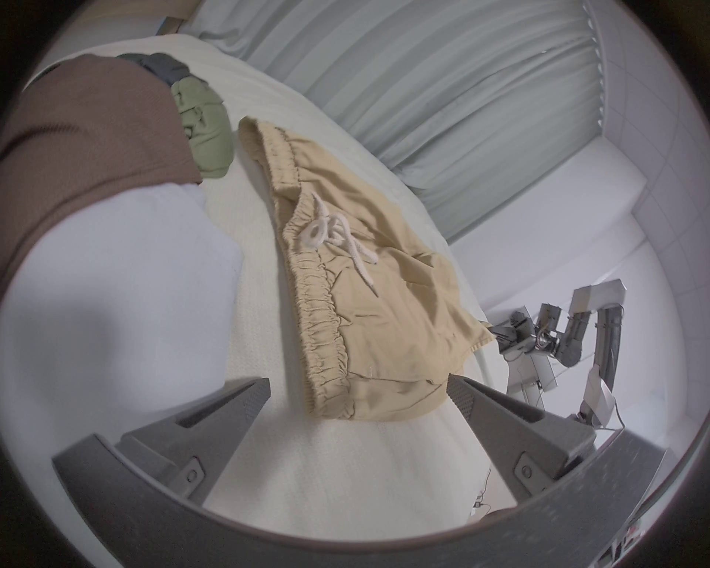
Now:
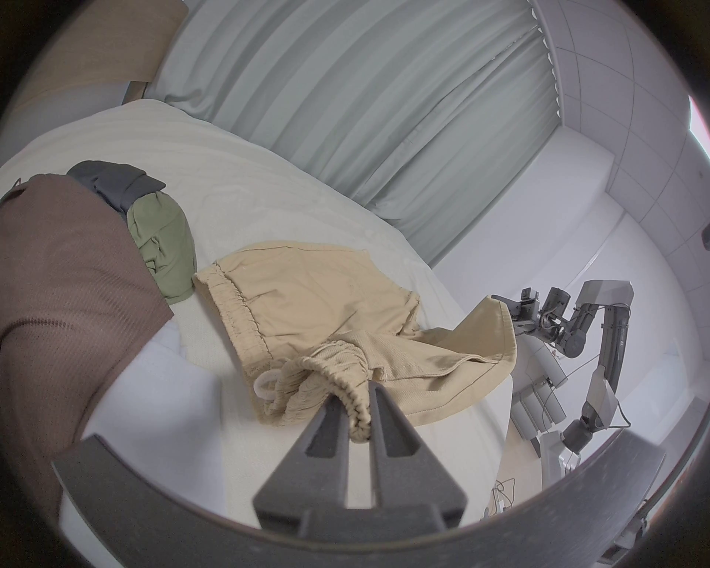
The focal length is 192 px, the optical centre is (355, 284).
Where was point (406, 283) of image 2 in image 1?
[429, 244]
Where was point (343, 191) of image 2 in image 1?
[371, 149]
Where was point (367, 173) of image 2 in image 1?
[399, 135]
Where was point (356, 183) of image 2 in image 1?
[387, 143]
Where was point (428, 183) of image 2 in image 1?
[459, 158]
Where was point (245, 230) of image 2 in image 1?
hidden
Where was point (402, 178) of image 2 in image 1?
[434, 147]
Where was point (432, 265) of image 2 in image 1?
[449, 242]
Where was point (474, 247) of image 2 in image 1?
[493, 233]
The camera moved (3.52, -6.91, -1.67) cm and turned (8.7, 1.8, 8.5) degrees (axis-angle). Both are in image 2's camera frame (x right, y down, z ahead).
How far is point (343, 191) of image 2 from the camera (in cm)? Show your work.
Same point in image 1: (371, 149)
Lens distortion: too large to triangulate
Depth by eye ≈ 124.7 cm
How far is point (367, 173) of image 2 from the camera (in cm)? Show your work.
Same point in image 1: (399, 135)
Lens distortion: too large to triangulate
Depth by eye ≈ 118.7 cm
